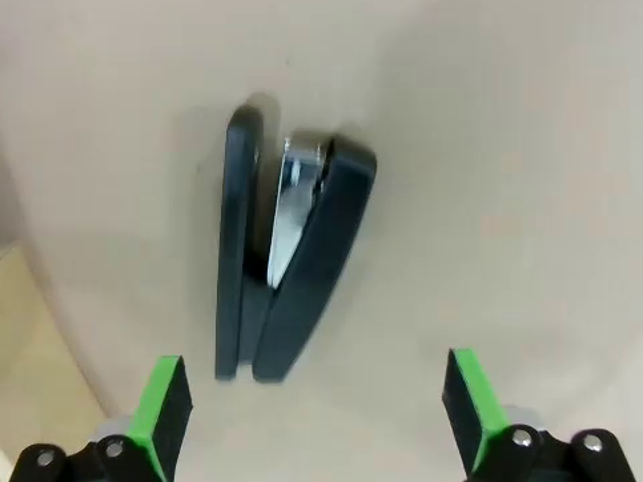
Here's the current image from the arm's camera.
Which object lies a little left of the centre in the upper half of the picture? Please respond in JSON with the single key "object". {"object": "stapler"}
So which is further, point (298, 449) or the spot located at (550, 96)? point (298, 449)
please estimate depth for point (634, 7)
Answer in mm. 154
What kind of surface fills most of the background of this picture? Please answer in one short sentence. The background is a plain, smooth, pale beige surface.
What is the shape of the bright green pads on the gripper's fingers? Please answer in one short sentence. The green pads are flat, narrow and roughly rectangular.
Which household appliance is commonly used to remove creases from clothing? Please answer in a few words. A clothes iron
